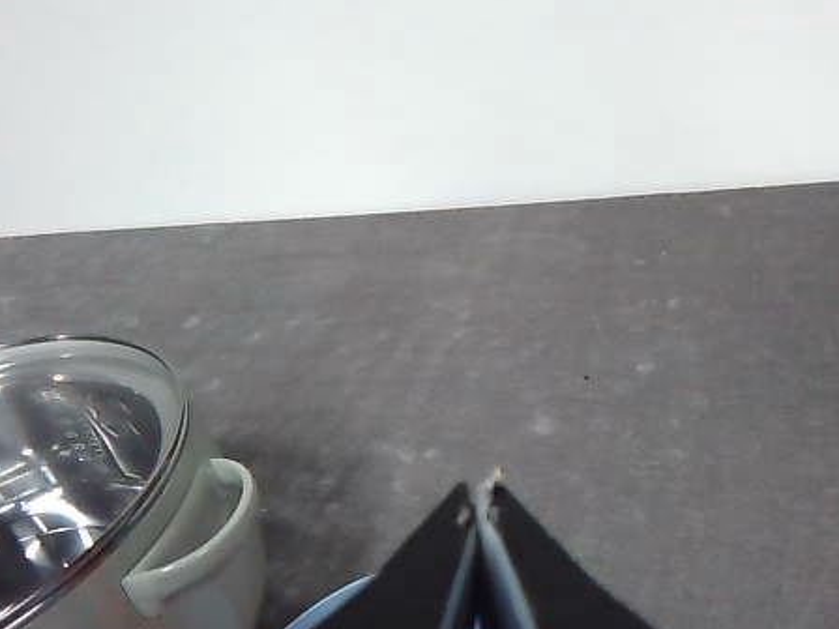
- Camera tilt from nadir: 59 deg
